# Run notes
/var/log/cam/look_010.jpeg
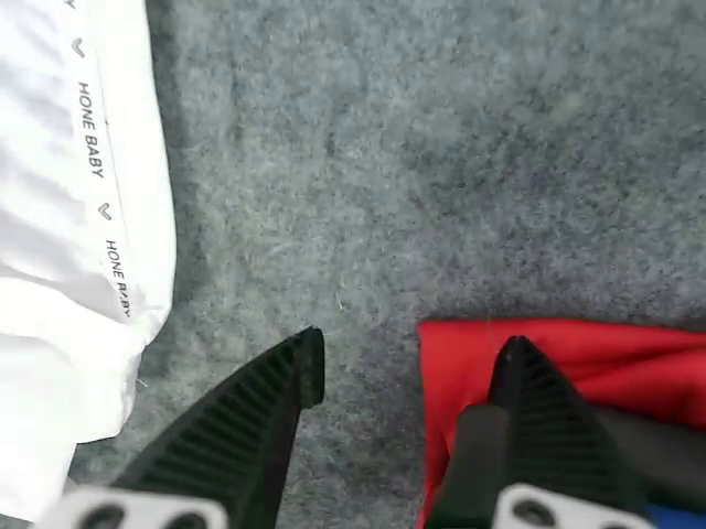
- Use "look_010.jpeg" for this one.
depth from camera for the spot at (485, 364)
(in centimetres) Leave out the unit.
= 17.0
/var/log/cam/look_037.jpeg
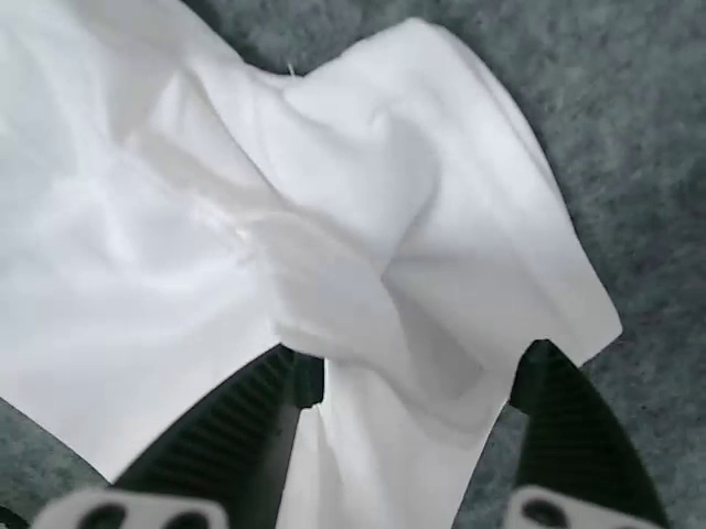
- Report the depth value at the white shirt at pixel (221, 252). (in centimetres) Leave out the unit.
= 14.2
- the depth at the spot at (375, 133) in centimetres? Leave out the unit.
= 12.2
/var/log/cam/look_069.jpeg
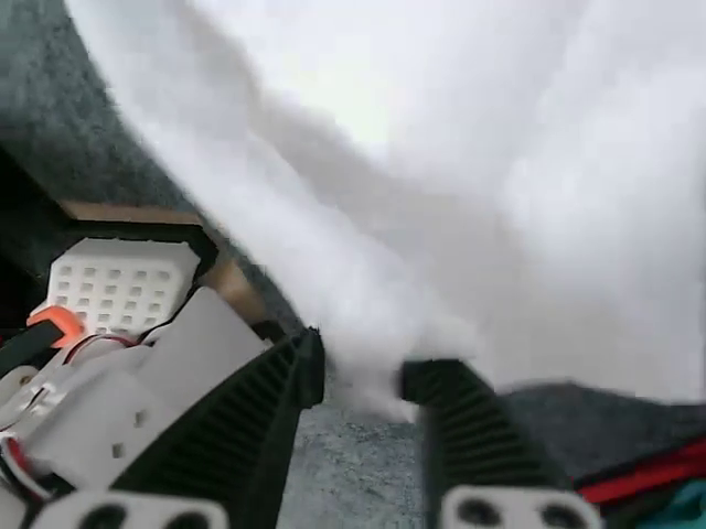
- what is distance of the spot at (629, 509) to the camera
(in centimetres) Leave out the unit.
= 20.1
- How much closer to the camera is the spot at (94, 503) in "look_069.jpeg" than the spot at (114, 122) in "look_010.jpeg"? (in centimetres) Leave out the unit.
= 8.3
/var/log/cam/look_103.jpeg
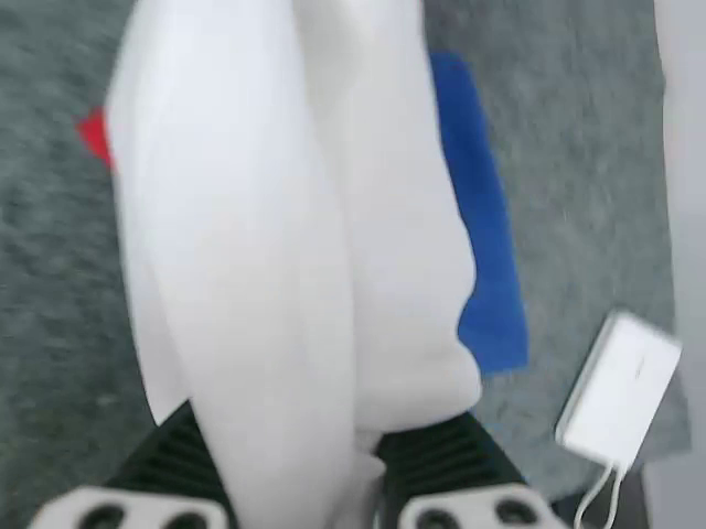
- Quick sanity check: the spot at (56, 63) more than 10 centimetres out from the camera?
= yep
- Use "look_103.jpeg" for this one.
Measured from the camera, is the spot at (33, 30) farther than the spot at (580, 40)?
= nope
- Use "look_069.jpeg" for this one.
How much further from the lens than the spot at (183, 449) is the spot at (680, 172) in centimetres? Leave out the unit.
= 6.2
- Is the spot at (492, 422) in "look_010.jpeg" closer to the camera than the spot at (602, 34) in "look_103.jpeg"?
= yep
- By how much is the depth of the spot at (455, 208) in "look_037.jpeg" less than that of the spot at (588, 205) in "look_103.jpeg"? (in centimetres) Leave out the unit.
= 23.2
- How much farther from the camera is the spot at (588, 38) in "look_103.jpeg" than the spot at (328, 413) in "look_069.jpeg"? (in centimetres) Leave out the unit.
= 10.2
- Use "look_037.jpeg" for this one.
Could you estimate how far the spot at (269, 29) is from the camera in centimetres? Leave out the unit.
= 12.0
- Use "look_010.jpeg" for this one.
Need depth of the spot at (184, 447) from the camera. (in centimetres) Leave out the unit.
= 8.6
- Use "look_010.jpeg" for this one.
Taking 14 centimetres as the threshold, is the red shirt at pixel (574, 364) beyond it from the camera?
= yep
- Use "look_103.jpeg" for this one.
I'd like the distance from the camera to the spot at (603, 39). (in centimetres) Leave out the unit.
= 34.7
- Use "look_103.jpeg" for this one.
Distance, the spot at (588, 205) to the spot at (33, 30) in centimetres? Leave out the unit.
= 35.4
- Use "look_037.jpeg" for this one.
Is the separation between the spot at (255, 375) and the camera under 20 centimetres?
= yep
